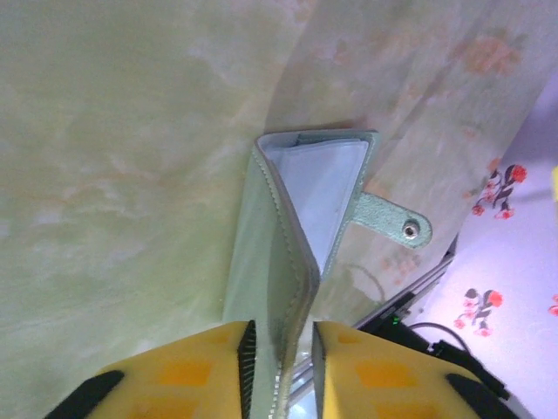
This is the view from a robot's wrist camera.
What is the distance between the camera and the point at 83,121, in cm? About 8.5 cm.
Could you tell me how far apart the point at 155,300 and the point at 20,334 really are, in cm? My estimate is 4.4 cm.
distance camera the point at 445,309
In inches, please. Maybe 28.9 in.
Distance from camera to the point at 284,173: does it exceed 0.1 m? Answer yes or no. yes
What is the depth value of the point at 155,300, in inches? Maybe 5.3 in.
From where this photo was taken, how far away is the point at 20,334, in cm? Depth: 10.1 cm.
